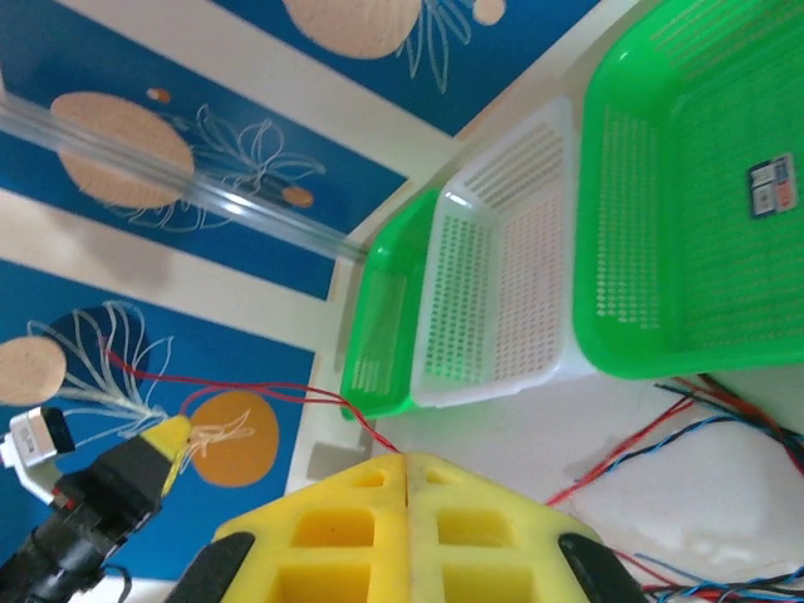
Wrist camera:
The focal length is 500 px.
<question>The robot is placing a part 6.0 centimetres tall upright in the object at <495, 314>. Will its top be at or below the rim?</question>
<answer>yes</answer>
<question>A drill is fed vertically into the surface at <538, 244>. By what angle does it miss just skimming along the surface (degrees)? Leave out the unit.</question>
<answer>90</answer>
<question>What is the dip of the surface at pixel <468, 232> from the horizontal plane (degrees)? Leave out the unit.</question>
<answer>79</answer>
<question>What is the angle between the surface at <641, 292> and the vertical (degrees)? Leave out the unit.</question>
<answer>11</answer>
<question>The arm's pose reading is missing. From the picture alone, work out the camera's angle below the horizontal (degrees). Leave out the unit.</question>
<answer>25</answer>
